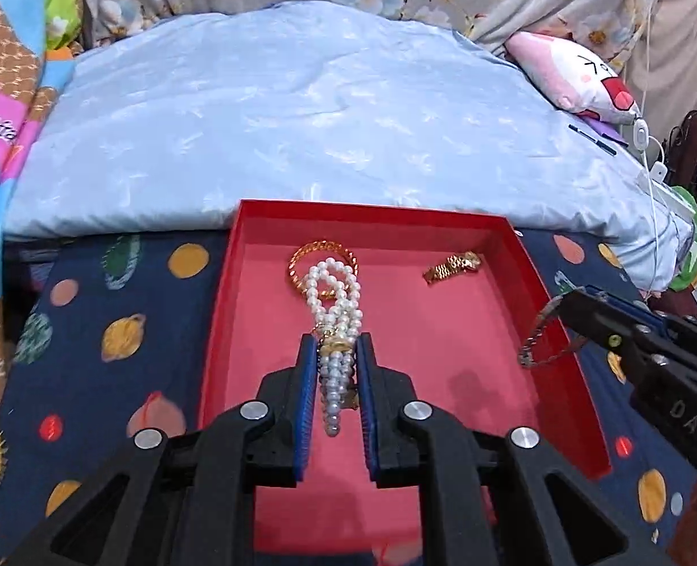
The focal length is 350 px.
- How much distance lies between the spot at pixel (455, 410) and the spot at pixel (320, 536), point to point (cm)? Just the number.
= 12.4
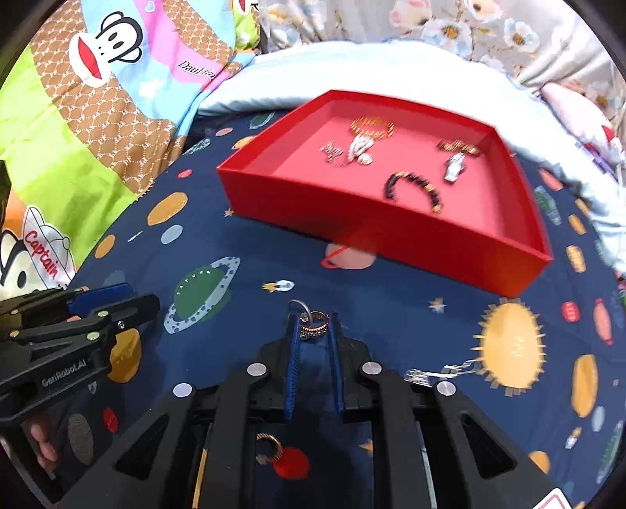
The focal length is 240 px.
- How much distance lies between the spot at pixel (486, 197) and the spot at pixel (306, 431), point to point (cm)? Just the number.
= 25.9
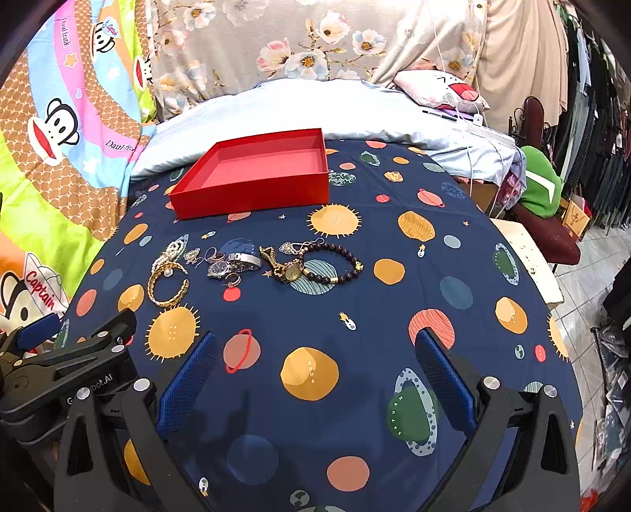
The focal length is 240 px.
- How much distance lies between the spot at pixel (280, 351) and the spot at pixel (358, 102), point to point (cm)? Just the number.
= 94.7
